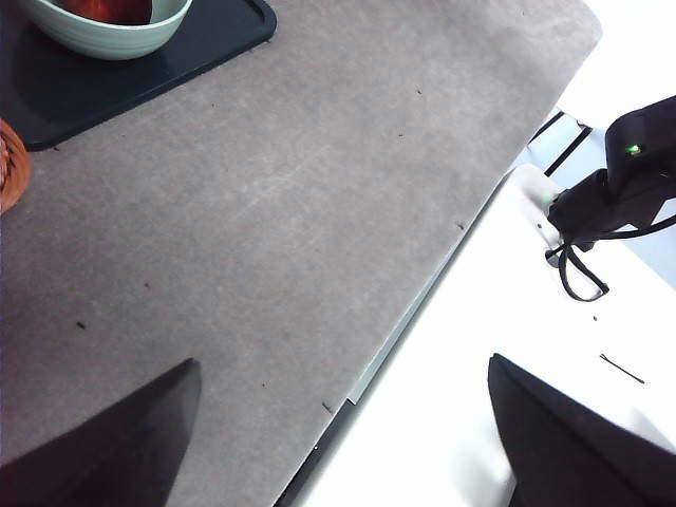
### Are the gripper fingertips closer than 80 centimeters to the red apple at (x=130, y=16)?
yep

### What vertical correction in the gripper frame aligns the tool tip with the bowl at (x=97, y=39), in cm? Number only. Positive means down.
-9

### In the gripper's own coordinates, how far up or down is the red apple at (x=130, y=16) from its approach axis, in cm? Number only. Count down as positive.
-11

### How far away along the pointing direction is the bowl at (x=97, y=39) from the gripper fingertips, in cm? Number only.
23

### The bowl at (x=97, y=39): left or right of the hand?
left

